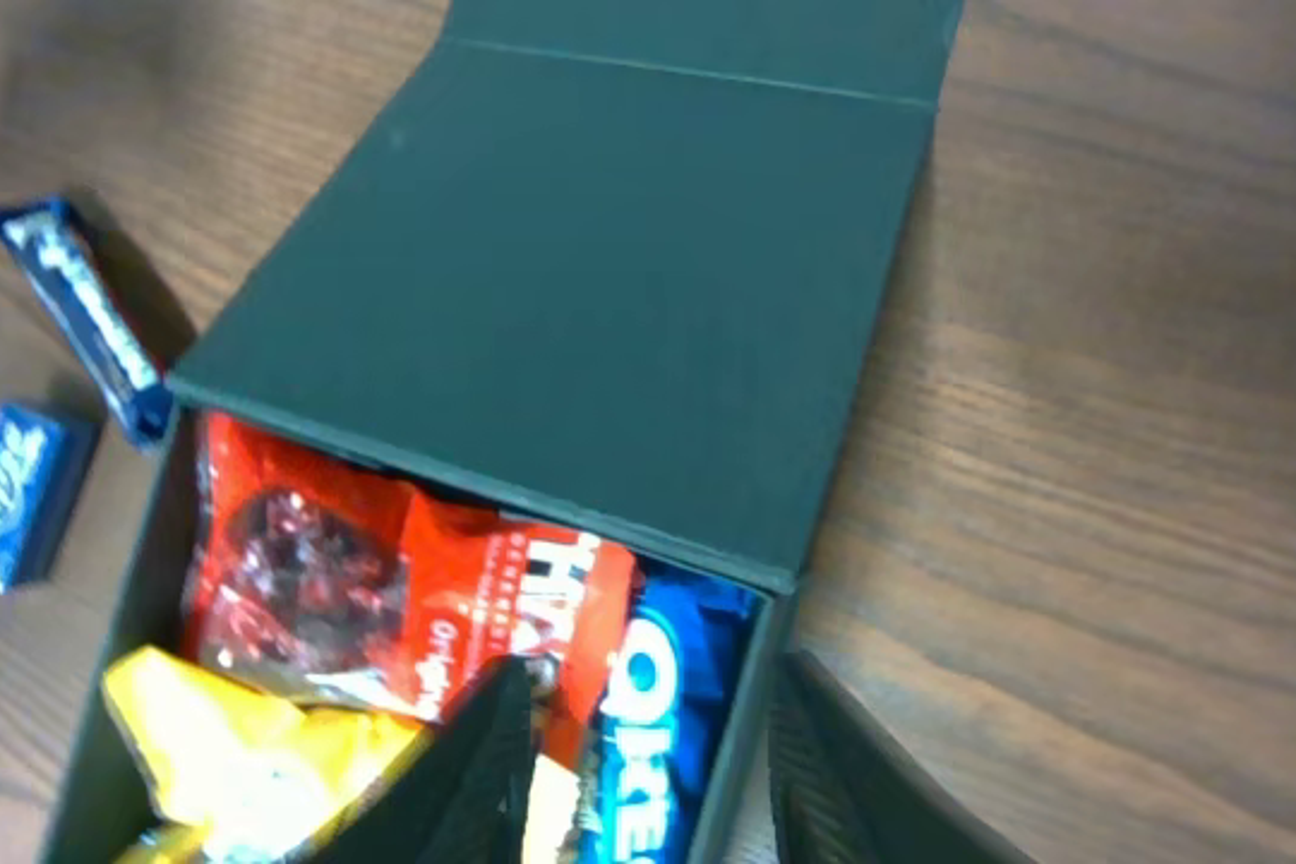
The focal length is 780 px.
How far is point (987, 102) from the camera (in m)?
0.27
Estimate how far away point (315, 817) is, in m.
0.23
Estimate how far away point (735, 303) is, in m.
0.23
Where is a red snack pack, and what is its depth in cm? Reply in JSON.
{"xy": [370, 586], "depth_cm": 25.2}
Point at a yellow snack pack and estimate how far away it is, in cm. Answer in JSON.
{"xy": [265, 769], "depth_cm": 23.5}
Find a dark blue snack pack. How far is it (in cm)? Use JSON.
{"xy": [39, 231], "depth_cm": 33.9}
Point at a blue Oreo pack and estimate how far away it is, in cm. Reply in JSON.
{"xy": [34, 454], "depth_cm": 33.0}
